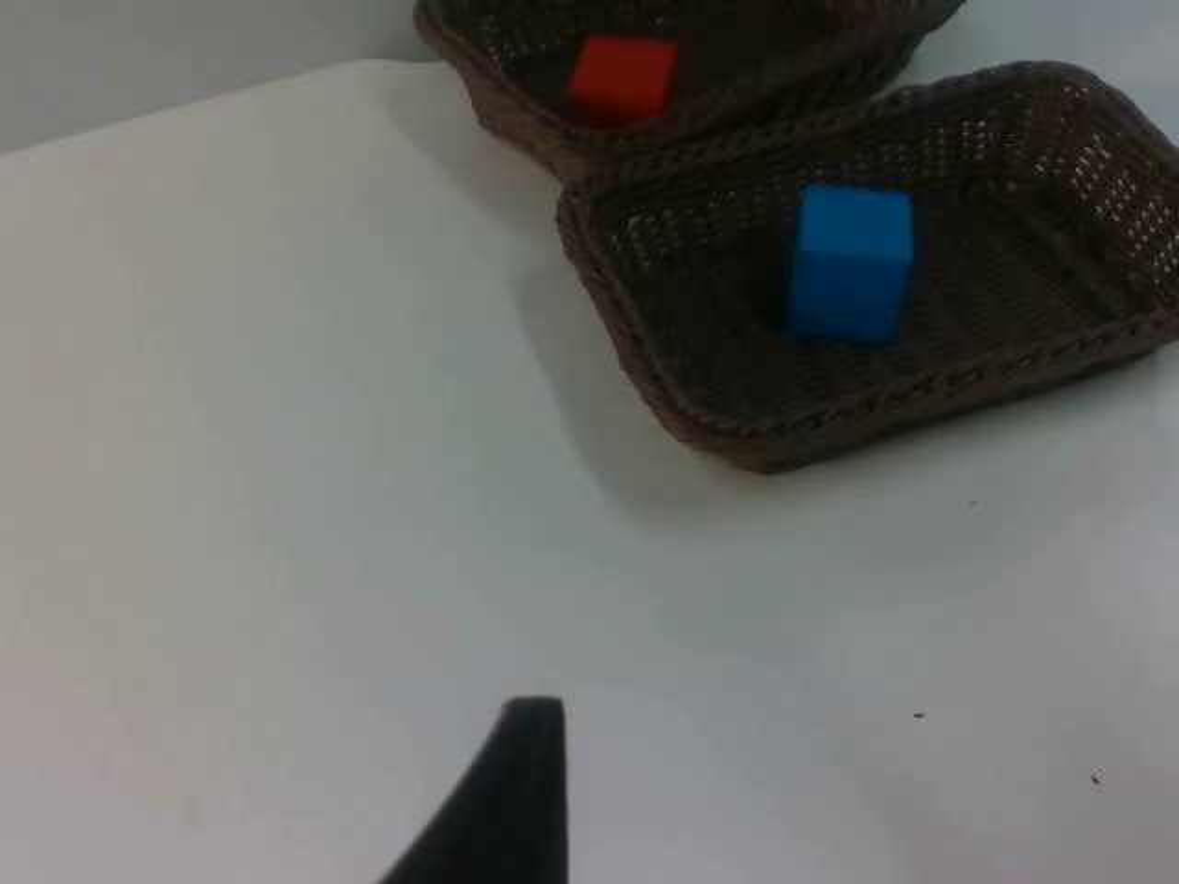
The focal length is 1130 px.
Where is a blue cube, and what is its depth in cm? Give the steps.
Pixel: (852, 262)
Opposite edges: (843, 341), (860, 187)
Size in the image = √((860 − 843)² + (341 − 187)²) = 155 px
Physical size ≈ 7.1 cm
Depth = focal length × physical size ÷ size in the image = 1130 × 7.1 ÷ 155 = 51.8 cm
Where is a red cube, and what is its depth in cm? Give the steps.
Pixel: (619, 78)
Opposite edges: (572, 78), (671, 88)
Size in the image = √((671 − 572)² + (88 − 78)²) = 100 px
Physical size ≈ 5.2 cm
Depth = focal length × physical size ÷ size in the image = 1130 × 5.2 ÷ 100 = 58.8 cm
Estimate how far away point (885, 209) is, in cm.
52.0
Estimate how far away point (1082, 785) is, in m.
0.410
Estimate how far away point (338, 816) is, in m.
0.413
